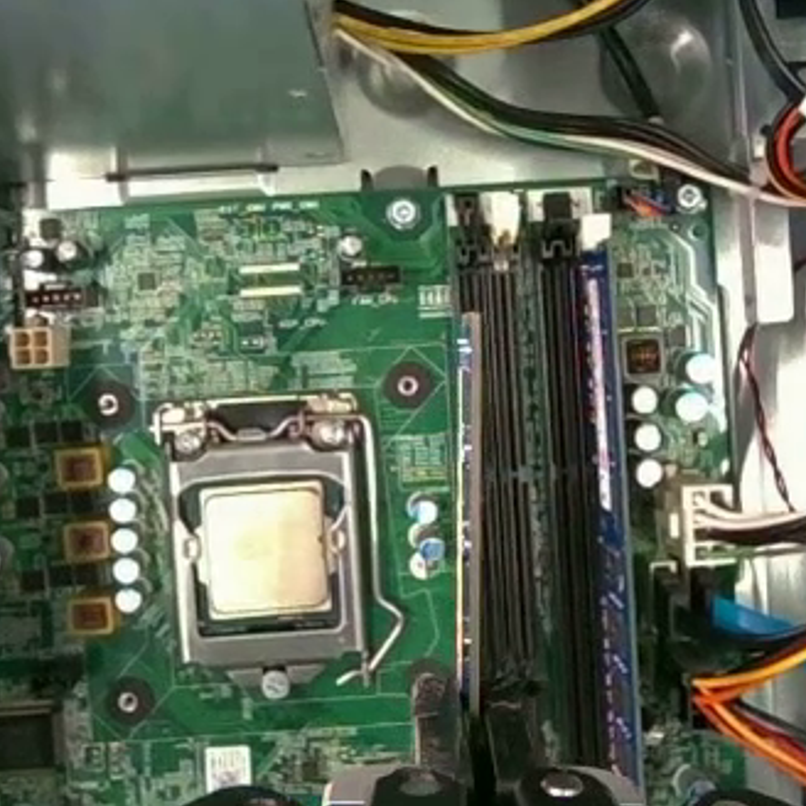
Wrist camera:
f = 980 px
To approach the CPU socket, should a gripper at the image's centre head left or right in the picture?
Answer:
left
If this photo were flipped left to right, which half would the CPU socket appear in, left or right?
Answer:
right
